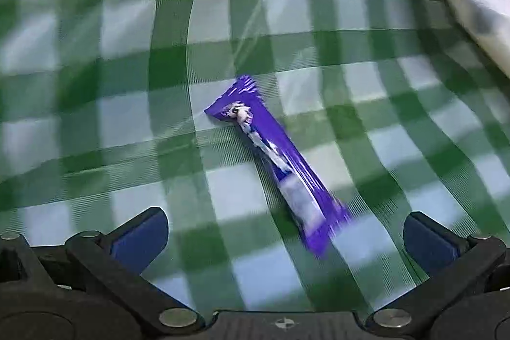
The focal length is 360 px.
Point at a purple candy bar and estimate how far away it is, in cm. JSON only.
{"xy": [317, 210], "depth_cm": 20.6}
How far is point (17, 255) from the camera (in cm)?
6.9
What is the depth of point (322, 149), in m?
0.243
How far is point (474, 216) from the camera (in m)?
0.207
